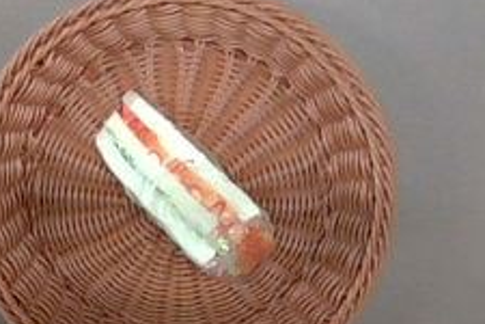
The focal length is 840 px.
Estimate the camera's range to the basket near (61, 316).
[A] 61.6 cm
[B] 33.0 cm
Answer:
[A]
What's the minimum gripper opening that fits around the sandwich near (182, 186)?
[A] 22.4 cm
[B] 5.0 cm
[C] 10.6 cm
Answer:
[B]
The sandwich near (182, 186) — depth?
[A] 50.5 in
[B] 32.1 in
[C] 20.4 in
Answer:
[C]
